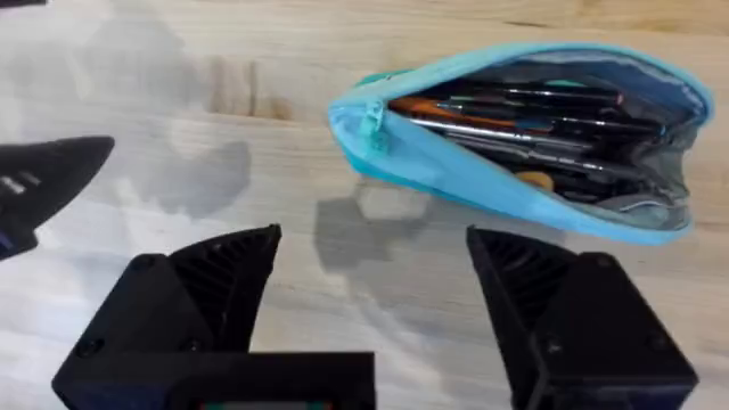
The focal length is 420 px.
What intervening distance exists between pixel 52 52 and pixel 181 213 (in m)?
0.188

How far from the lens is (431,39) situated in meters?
0.322

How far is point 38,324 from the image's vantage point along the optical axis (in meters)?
0.396

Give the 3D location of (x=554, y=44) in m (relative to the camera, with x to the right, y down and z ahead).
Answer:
(0.094, -0.079, 0.213)

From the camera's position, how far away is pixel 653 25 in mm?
298

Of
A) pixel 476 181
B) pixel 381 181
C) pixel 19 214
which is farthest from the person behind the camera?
pixel 381 181

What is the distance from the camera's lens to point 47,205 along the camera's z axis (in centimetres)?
18.8

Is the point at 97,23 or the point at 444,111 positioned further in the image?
the point at 97,23

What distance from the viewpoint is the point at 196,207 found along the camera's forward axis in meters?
0.362

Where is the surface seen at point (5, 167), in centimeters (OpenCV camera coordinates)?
(-15.5, -1.3, 17.7)

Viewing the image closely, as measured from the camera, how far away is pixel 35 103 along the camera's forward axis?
0.381 meters

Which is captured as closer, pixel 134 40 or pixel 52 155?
pixel 52 155

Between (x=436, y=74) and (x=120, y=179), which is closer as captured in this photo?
(x=436, y=74)

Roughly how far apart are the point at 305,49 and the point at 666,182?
0.899 feet

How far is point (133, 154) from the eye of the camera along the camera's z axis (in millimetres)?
368

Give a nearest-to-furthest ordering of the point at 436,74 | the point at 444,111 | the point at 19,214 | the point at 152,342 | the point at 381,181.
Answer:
the point at 152,342 → the point at 19,214 → the point at 436,74 → the point at 444,111 → the point at 381,181

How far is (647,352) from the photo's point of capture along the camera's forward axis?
0.104m

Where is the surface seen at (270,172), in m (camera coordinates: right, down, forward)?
(-0.083, -0.022, 0.349)

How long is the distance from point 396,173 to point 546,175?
0.329ft

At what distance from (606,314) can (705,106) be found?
182mm

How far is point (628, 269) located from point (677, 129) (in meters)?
0.110

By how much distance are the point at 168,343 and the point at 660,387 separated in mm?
121

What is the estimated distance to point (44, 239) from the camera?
388 mm
